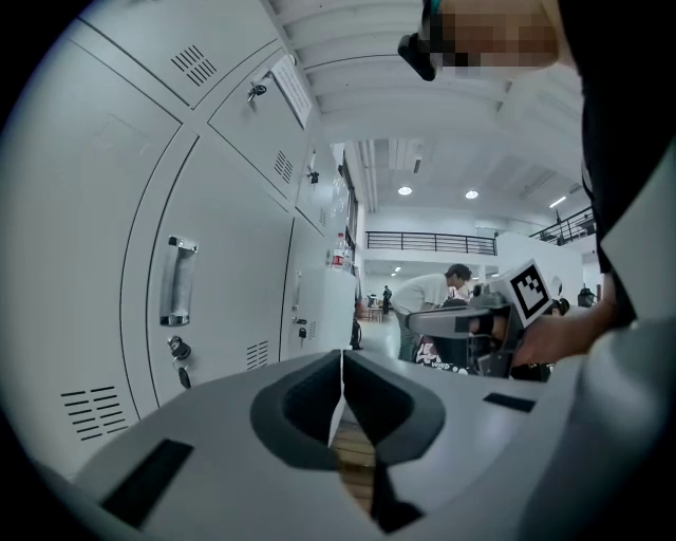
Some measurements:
Guess how far the point at [227, 349] is from the lens. A rough figure will do. Say it as you would aloud.
nine inches

Find the depth of the point at [421, 210]. A rough figure will do. Say it as you would aloud.
two hundred thirty-one inches

Estimate depth: the point at [392, 254]. A rough figure will do. Say it as you would aloud.
two hundred thirty-seven inches

